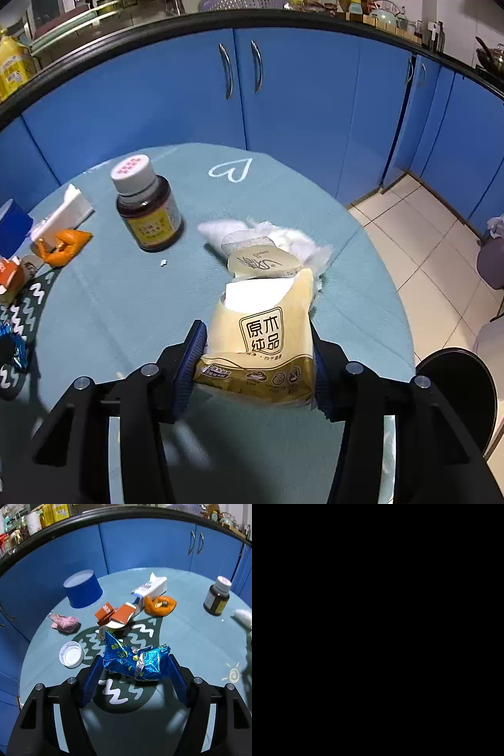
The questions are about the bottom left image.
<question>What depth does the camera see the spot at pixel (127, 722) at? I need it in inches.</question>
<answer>approx. 4.3 inches</answer>
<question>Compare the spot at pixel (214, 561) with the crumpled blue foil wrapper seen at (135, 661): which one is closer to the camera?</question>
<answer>the crumpled blue foil wrapper seen at (135, 661)</answer>
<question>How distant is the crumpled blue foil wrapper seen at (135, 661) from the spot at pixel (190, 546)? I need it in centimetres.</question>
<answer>approx. 49.8 centimetres</answer>
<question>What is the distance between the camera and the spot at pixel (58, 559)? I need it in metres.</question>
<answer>approx. 0.226 metres</answer>
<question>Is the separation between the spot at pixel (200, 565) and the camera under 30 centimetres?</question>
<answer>no</answer>
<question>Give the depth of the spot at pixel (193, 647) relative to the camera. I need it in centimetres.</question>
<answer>approx. 15.5 centimetres</answer>
